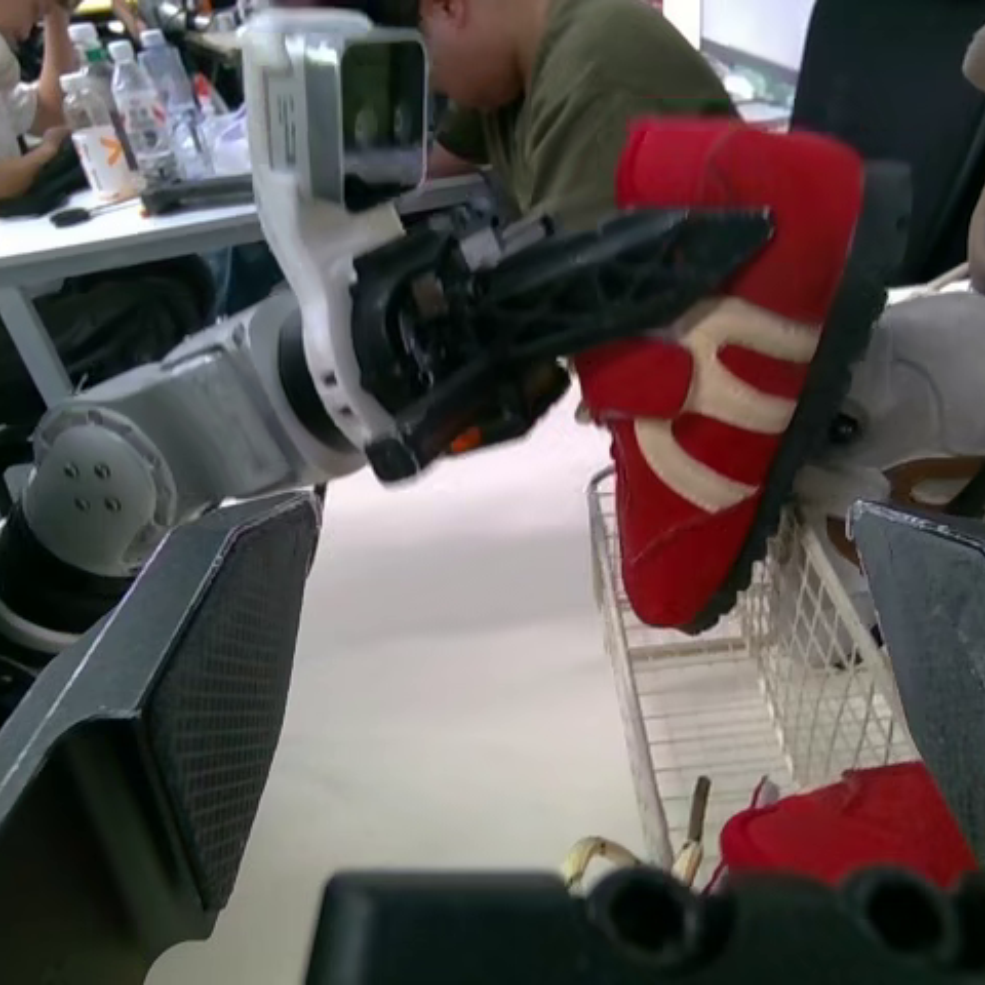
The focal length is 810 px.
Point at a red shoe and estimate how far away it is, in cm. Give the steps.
Pixel: (717, 411)
Edge pixels: (594, 350), (838, 403)
Span in the image = sqrt((838 - 594)^2 + (403 - 350)^2) = 250 px
Real span: about 6.3 cm
Distance from the camera = focal length * real span / span in the image = 810 * 6.3 / 250 = 20.4 cm
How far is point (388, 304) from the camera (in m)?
0.21
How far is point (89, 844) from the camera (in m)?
0.06
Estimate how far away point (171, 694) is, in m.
0.06
